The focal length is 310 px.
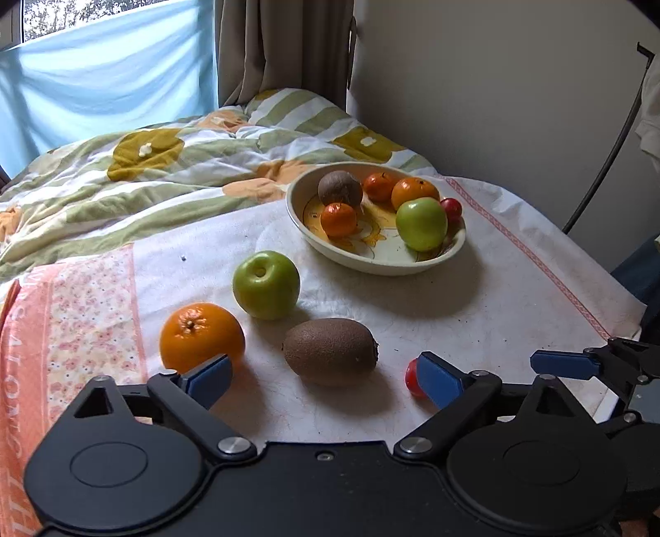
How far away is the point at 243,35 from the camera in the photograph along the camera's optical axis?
855 millimetres

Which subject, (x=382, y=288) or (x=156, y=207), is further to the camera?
(x=156, y=207)

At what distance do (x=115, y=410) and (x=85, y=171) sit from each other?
0.99 metres

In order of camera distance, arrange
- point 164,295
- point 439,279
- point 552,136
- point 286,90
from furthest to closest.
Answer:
1. point 286,90
2. point 552,136
3. point 439,279
4. point 164,295

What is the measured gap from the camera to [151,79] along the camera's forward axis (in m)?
0.97

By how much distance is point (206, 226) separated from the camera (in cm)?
32.6

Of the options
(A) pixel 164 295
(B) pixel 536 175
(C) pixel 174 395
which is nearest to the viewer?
(C) pixel 174 395

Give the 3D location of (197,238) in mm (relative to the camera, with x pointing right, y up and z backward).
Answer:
(-137, 52, -308)

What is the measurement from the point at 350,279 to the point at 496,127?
0.84 metres

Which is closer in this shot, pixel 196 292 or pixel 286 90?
pixel 196 292

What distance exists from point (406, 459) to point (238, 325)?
0.17 meters

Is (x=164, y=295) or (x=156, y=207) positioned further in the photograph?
(x=156, y=207)

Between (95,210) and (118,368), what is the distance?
604mm

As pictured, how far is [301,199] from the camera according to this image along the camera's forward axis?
340 mm

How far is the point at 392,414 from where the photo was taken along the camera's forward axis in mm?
205

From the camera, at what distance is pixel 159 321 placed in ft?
0.77

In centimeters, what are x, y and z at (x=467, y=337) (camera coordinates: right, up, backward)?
(12.9, -4.6, -25.6)

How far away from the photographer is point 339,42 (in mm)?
1071

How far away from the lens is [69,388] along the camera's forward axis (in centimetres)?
17.8

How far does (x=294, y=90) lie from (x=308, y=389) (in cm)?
114.4

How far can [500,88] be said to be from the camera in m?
0.67

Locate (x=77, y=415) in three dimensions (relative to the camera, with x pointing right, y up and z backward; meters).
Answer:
(-0.075, -0.039, -0.065)

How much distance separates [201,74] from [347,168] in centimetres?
123.3
